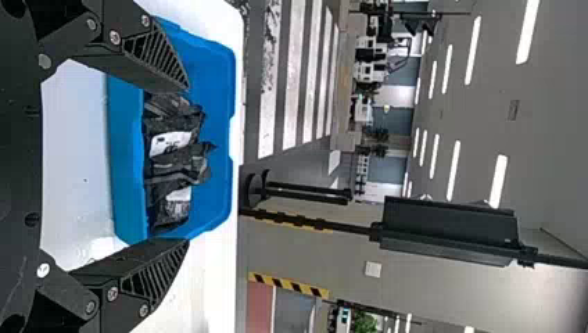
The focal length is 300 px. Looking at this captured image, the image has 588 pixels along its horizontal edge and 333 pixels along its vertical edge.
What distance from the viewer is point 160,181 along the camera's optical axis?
42.7cm

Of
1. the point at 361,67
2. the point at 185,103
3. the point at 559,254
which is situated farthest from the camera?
the point at 361,67

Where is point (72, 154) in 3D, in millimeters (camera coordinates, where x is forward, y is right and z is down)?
(355, -265, -13)

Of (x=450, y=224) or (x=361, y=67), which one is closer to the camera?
(x=450, y=224)

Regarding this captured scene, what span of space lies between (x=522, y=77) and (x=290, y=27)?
2982 millimetres

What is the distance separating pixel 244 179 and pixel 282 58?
4.580 feet

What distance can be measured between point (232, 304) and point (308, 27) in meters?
3.895

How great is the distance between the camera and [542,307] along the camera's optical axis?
2237 millimetres

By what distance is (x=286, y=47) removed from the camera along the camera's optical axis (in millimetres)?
3266

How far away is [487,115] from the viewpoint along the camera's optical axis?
185.68 inches

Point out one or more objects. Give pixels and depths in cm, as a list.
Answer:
- packets (174, 163): 42.1 cm

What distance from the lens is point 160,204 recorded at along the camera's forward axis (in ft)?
1.474

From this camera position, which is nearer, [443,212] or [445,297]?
[443,212]

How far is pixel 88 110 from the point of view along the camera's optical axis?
0.368m

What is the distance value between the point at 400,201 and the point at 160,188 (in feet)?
5.301

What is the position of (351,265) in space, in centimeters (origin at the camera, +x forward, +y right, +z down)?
(262.0, 50.0, 87.8)

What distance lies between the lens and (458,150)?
19.521 feet

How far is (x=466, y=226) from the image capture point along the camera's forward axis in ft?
5.505
